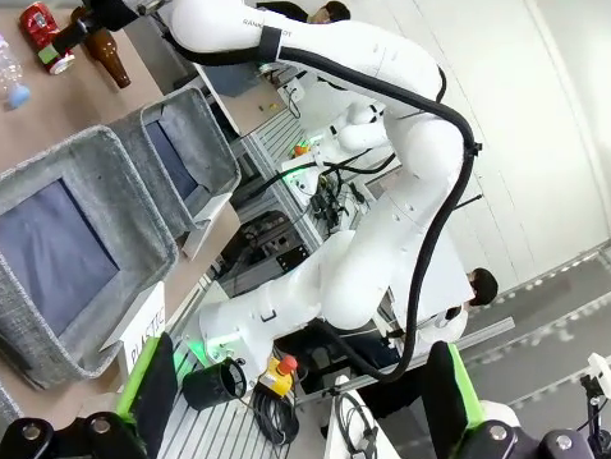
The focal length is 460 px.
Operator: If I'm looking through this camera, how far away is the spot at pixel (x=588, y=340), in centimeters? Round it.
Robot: ~272 centimeters
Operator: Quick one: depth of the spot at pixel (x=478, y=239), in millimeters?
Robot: ~3427 millimeters
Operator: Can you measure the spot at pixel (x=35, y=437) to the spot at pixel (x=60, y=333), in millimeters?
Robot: ~472 millimeters
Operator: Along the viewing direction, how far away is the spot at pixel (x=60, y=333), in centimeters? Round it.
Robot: ~49 centimeters
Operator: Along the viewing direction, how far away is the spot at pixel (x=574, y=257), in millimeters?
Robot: ~3318 millimeters
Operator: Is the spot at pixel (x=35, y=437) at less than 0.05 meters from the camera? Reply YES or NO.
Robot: NO
